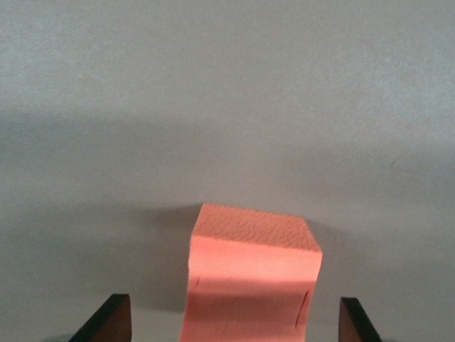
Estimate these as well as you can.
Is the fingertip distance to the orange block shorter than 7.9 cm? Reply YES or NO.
YES
